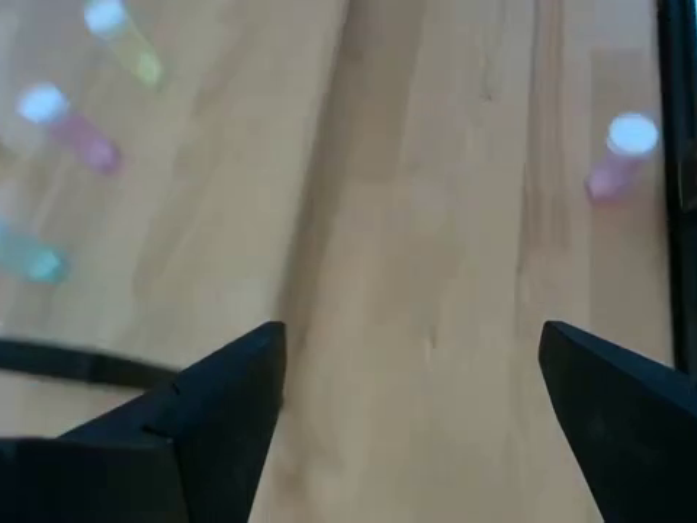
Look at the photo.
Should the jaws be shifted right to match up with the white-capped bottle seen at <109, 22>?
no
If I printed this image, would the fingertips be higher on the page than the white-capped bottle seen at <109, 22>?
no
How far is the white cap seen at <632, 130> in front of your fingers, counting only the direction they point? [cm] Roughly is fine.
~19 cm
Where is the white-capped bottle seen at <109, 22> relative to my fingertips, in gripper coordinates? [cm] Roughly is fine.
18 cm to the left, 10 cm up, 25 cm forward
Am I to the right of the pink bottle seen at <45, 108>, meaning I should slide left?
yes
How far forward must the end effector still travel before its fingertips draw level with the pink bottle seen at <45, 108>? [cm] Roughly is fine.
~21 cm
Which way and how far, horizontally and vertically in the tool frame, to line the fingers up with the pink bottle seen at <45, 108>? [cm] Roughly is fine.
21 cm to the left, 5 cm up
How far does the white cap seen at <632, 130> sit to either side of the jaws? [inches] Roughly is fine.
6 in to the right
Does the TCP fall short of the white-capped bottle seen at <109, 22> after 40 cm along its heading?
no
